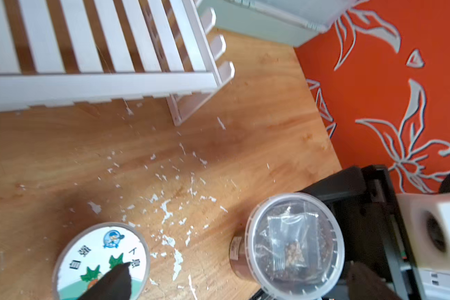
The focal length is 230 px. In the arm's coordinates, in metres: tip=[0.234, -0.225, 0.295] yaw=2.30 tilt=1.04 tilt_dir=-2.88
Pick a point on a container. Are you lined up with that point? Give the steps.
Container: at (107, 245)
Going straight down, the gripper lands at: (107, 259)
Error right in the picture ≈ -0.017 m
Error up in the picture ≈ 0.014 m
Picture right, in the arm's axes = (cos(yaw), sin(yaw)) = (cos(2.30), sin(2.30)) = (-0.666, 0.746)
Picture up, in the arm's axes = (-sin(yaw), cos(yaw)) = (-0.746, -0.666)
Move = error right * picture right + error up * picture up = -0.017 * (-0.666, 0.746) + 0.014 * (-0.746, -0.666) = (0.001, -0.022) m
Goal = tip + move = (0.234, -0.225) + (0.001, -0.022) = (0.235, -0.247) m
Distance to move = sqrt(0.001^2 + (-0.022)^2) = 0.022 m
Lined up (within 0.02 m)? 0.022 >= 0.02, so no
